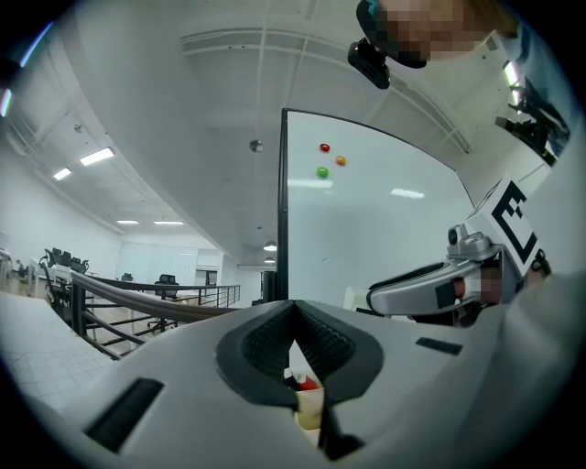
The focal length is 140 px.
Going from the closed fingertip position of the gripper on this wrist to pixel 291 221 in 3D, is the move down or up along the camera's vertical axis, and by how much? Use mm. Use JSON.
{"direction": "up", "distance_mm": 79}

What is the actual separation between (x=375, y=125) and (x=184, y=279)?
6.185 meters

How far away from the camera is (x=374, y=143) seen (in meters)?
0.406

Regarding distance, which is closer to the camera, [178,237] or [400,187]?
[400,187]

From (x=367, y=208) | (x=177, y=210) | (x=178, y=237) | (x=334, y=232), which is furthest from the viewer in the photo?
(x=178, y=237)

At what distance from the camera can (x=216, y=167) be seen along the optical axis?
2343 millimetres

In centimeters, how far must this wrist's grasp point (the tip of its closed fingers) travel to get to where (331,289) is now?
13.3

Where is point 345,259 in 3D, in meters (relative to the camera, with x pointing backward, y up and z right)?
(-0.245, -0.046, 0.095)

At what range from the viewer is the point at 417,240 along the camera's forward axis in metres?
0.288

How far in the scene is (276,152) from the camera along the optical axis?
2486 millimetres

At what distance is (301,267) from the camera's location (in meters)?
0.229

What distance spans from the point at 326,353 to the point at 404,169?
57.6 centimetres

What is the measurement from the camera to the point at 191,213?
203.2 cm

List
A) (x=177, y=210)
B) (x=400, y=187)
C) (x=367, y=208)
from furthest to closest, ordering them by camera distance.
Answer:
(x=177, y=210), (x=400, y=187), (x=367, y=208)

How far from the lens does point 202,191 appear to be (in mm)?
2182

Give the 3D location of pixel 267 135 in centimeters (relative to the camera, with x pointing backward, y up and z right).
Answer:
(-212.5, 178.2, -46.8)

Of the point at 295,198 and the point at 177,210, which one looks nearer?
the point at 295,198

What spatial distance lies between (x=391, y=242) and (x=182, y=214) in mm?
2664

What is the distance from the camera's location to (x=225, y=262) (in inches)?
163.40

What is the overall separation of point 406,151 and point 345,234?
565 millimetres

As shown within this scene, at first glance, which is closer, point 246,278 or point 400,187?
point 400,187

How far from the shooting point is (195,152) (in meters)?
1.705

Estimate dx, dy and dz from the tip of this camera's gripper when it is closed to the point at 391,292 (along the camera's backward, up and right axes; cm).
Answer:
(1.2, 0.4, 7.5)

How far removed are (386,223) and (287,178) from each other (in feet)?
0.827

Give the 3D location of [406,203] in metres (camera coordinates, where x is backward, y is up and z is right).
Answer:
(-0.323, 0.088, 0.316)

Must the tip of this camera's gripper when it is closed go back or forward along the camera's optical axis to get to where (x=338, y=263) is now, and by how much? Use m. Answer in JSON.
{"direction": "forward", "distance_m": 0.130}

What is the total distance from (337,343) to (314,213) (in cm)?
23.3
